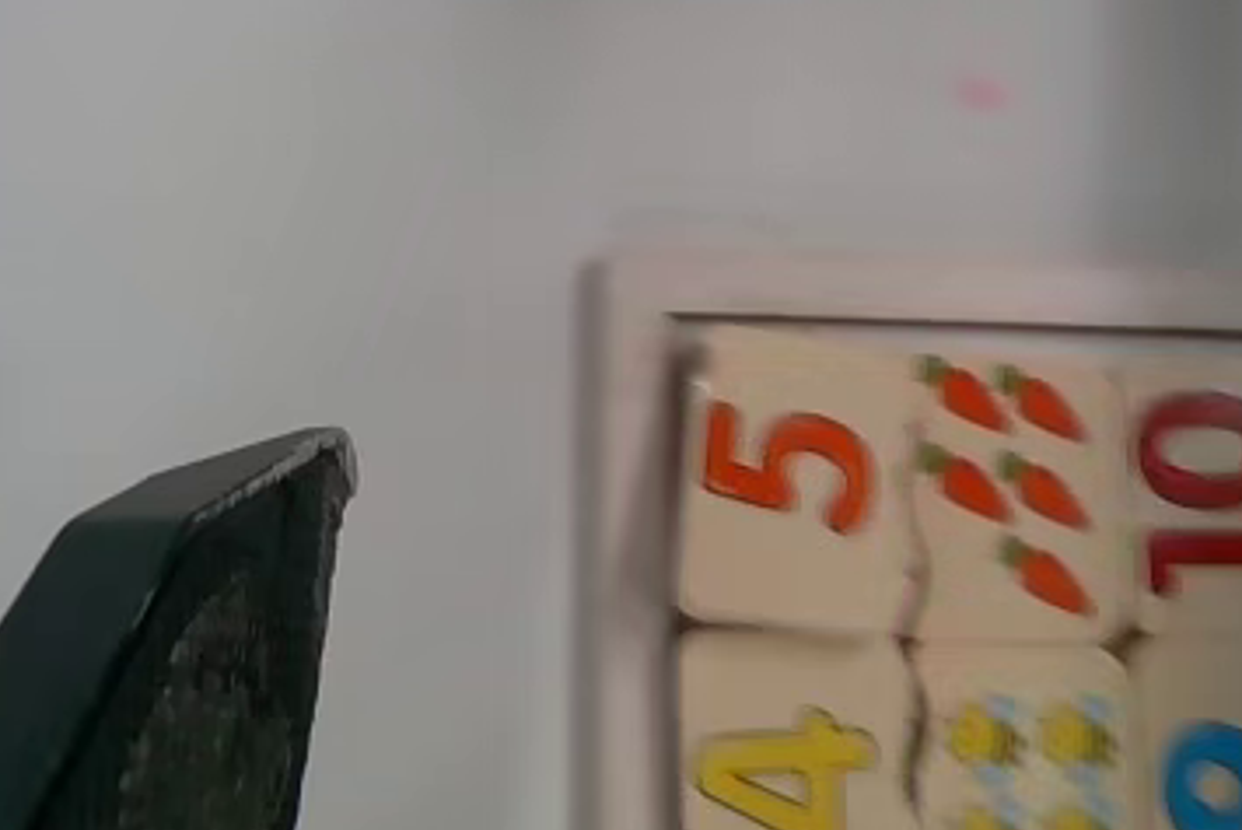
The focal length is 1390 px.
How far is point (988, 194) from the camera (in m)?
0.185
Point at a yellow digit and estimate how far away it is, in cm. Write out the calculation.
Location: (736, 765)
Opposite edges: (759, 824), (817, 708)
Apparent span = sqrt((817 - 759)^2 + (824 - 708)^2) = 130 px
Physical span: about 1.4 cm
Distance = focal length * physical span / apparent span = 1390 * 1.4 / 130 = 15.0 cm
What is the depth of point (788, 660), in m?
0.162
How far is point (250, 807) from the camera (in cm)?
8.1
